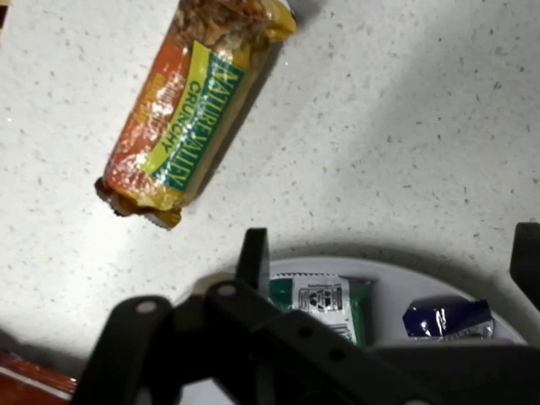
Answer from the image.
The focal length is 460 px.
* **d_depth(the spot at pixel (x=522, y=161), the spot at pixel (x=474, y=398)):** 13.1 cm.
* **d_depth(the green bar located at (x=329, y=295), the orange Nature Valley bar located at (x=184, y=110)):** 4.0 cm.
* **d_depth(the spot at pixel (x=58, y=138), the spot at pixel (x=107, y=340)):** 14.9 cm.
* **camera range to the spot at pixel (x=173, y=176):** 22.0 cm.
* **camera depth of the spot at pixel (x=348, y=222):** 23.9 cm.
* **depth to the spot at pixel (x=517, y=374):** 8.6 cm.
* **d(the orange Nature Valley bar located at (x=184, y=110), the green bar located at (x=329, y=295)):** 12.2 cm.
